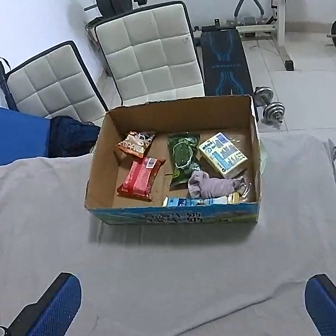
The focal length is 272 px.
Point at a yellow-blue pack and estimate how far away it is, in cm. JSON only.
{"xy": [223, 154], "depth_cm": 54.3}
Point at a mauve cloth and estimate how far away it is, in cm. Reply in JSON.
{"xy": [214, 185], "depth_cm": 52.3}
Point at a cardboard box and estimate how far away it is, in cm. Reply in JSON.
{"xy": [96, 168], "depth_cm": 54.0}
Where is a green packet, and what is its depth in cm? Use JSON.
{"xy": [183, 157], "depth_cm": 57.6}
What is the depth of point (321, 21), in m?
1.626
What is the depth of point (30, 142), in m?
0.959
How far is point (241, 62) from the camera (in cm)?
147.0
